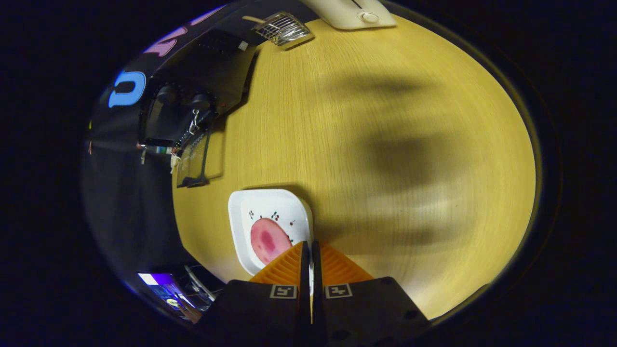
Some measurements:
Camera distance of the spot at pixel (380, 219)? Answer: 130mm
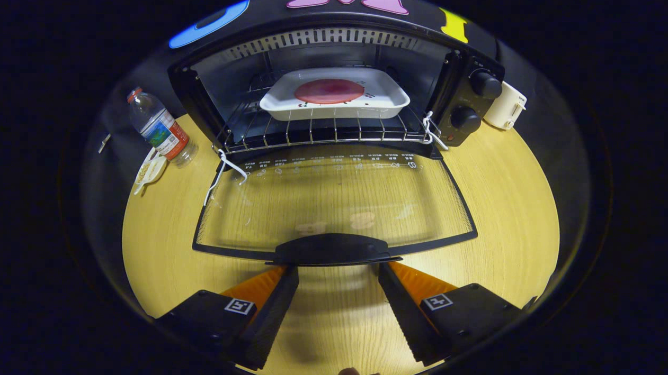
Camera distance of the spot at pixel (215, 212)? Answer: 175mm
